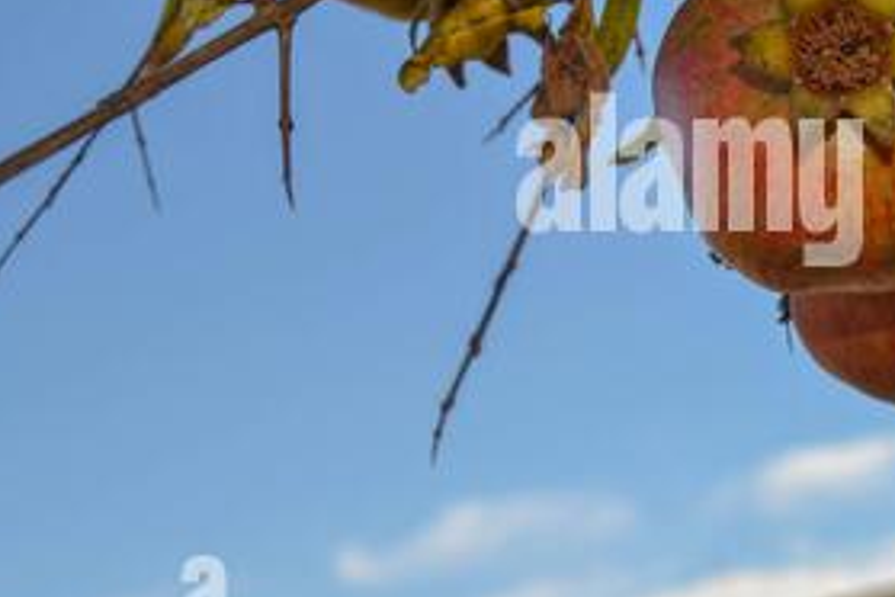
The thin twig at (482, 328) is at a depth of 67.2 centimeters.
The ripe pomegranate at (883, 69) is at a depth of 58.0 centimeters.
